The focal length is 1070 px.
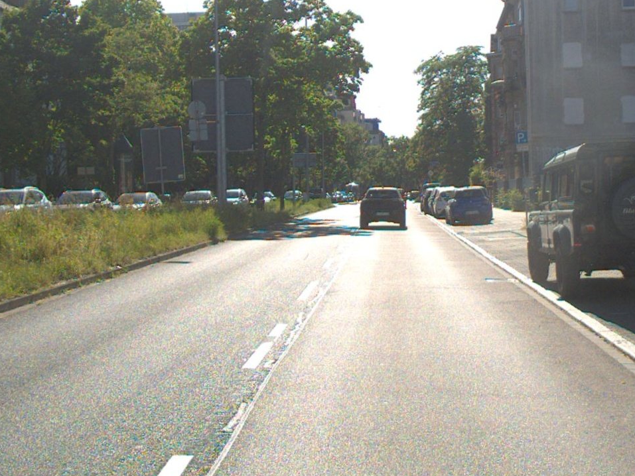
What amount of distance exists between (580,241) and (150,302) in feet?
18.9

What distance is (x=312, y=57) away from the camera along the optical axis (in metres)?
47.4

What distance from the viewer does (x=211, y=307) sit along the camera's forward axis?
13.9 meters

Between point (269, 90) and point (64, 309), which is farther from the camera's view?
point (269, 90)

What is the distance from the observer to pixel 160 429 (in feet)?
22.5

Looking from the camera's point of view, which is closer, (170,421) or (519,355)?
(170,421)

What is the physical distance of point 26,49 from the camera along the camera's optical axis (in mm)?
56250

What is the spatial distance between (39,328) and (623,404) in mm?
6928

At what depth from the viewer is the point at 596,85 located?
7126 centimetres

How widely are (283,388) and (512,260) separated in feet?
48.0

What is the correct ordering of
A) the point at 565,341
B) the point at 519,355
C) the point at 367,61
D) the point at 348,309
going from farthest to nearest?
the point at 367,61 → the point at 348,309 → the point at 565,341 → the point at 519,355

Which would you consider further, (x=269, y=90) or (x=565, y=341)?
(x=269, y=90)

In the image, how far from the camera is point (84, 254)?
1853 cm

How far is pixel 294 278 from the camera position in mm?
18196

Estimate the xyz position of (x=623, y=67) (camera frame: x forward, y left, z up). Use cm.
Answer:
(7102, -2076, 1104)

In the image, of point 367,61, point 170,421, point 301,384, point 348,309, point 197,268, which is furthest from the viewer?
point 367,61

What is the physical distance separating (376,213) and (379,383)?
3197 centimetres

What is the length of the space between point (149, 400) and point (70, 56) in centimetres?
4991

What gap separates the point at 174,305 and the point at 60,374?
5.21 m

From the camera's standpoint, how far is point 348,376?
8.74 metres

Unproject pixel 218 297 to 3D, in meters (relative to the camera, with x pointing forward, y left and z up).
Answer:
(15.19, 1.37, -0.78)

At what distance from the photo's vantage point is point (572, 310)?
523 inches

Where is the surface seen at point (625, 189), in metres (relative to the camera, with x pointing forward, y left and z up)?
(13.54, -3.97, 0.60)
